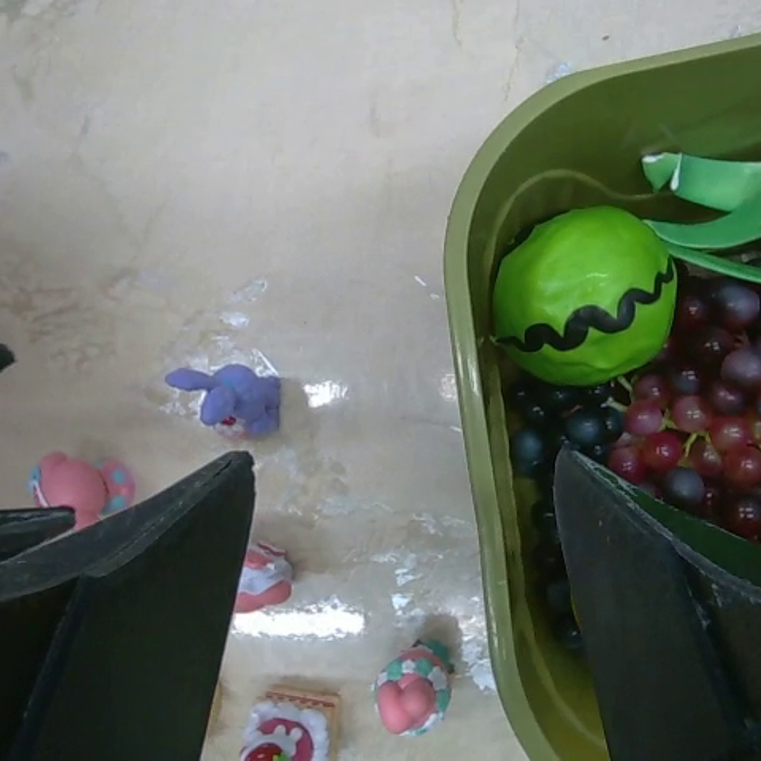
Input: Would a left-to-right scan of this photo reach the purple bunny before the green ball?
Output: yes
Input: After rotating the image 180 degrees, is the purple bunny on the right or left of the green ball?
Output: right
